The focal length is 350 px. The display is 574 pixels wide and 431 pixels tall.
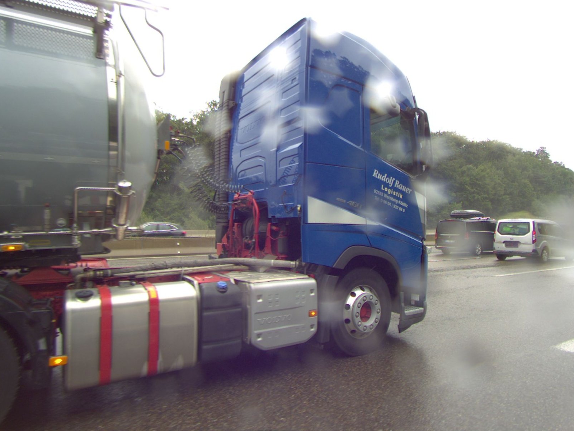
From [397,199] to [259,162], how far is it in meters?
1.77

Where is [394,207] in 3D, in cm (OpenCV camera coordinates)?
(130, -10, 436)

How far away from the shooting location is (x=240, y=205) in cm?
423

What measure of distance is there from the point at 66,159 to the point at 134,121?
1.46 meters

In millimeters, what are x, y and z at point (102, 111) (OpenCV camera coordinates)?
(-1480, -803, 2783)

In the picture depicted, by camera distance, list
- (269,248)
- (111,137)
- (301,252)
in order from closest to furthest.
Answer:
(111,137) → (301,252) → (269,248)

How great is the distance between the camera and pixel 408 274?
4.55 meters

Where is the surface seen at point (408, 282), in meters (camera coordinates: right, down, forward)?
(1.55, 0.82, 4.57)

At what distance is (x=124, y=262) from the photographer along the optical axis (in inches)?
151

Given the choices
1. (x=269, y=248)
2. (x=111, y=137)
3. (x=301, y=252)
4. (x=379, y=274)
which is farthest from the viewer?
(x=379, y=274)

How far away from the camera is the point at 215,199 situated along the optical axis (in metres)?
4.45

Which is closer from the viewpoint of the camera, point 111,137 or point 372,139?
point 111,137

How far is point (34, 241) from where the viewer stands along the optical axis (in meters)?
2.75

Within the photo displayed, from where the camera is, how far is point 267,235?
3970 mm

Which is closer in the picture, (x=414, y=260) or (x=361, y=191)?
(x=361, y=191)

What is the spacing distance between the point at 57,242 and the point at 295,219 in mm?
2100

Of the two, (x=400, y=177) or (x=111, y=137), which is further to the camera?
(x=400, y=177)

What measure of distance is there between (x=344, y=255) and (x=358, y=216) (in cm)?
50

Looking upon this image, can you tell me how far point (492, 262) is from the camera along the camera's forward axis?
51.5 ft

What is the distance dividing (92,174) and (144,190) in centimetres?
85

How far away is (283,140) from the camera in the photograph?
356 centimetres

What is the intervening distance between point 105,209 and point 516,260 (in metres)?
16.6

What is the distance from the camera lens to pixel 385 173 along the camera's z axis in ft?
14.0
